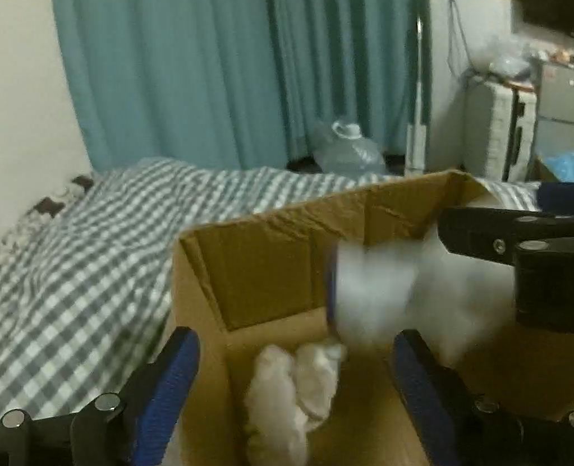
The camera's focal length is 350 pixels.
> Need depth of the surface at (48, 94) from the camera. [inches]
18.7 in
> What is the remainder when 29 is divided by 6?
Five
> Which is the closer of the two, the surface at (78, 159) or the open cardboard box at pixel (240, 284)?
the open cardboard box at pixel (240, 284)
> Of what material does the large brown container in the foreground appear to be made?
It appears to be made of cardboard.
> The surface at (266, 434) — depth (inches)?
7.0 in
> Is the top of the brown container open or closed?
The top of the container is open.
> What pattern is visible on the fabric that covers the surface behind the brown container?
A checked pattern
